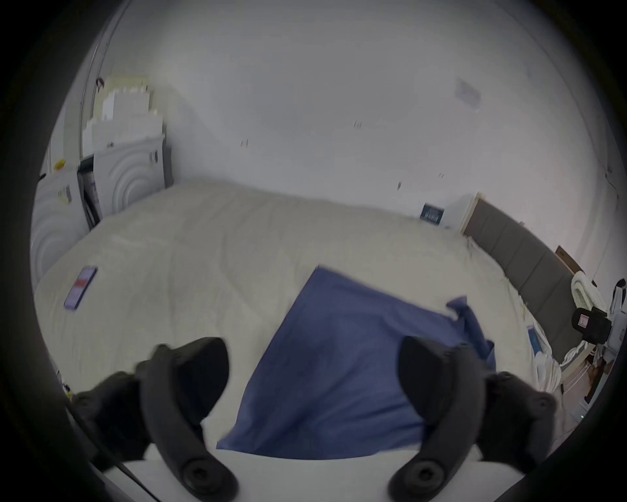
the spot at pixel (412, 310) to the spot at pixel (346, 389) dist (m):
0.274
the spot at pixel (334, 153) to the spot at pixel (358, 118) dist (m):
0.256
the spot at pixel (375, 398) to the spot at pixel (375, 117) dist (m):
1.188
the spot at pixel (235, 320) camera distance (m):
0.334
